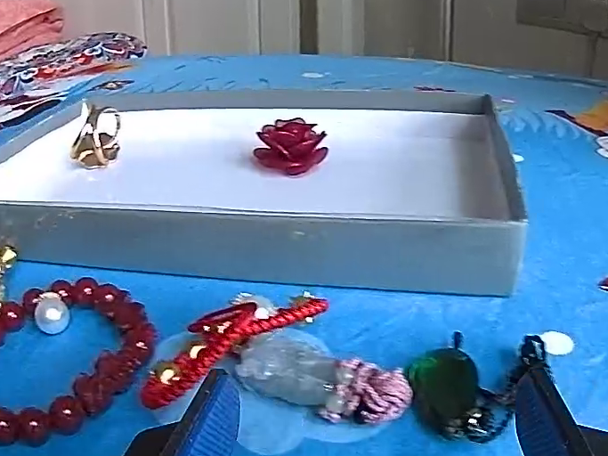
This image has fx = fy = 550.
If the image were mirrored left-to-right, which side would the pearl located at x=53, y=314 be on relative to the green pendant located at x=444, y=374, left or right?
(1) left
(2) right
(2) right
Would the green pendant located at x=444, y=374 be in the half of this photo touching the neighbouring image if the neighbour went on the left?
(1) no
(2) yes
(1) no
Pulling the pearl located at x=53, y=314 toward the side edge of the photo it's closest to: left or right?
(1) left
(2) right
(1) left
